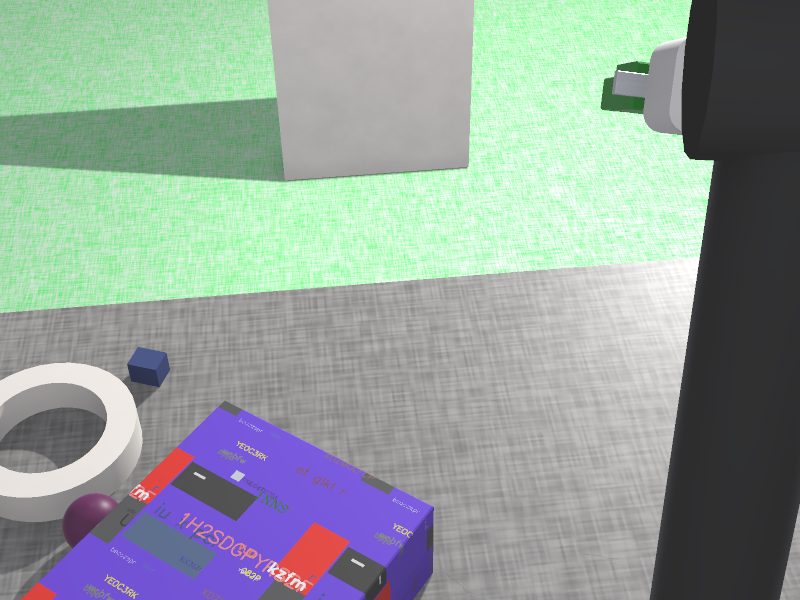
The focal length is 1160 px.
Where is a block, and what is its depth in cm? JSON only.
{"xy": [148, 367], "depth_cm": 78.2}
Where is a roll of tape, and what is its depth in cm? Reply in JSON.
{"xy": [89, 469], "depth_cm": 70.8}
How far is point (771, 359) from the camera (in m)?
0.327
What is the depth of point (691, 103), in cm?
31.8
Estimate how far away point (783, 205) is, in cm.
30.7
